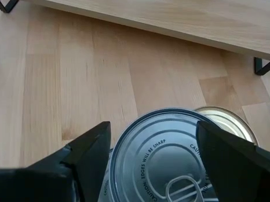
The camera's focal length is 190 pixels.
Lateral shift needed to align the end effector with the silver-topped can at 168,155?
1.2 centimeters to the right.
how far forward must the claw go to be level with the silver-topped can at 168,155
Approx. 1.2 centimeters.
